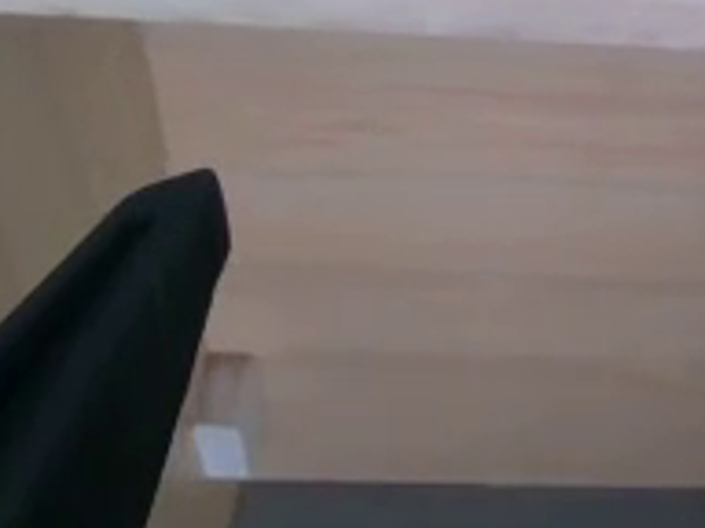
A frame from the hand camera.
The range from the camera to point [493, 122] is 0.890 metres.
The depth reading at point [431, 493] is 1.211 metres.
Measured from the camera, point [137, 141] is 0.863 metres away.
